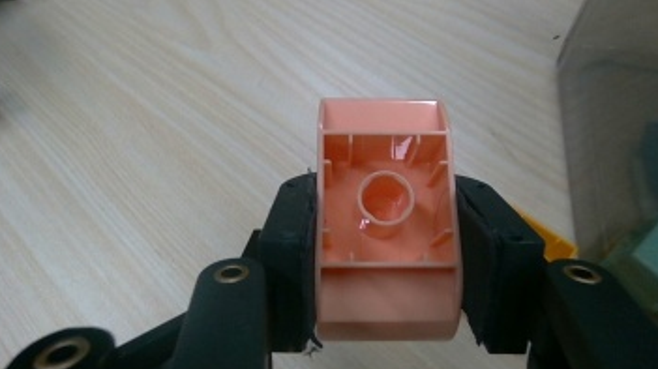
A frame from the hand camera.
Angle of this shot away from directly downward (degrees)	26
